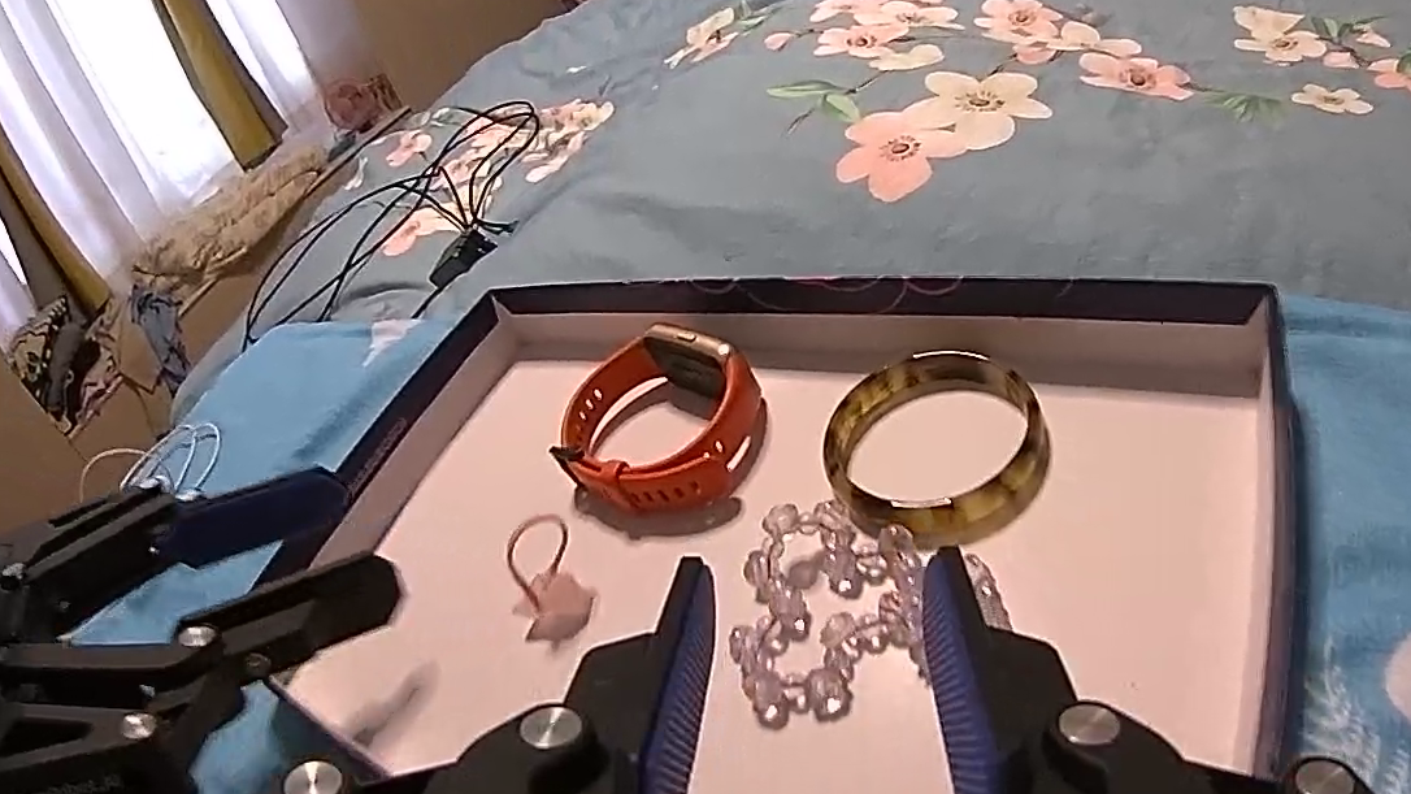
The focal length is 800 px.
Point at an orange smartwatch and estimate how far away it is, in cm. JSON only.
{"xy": [704, 367], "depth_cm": 25.5}
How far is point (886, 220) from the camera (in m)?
0.443
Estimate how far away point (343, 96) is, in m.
2.203
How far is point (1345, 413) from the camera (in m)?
0.181
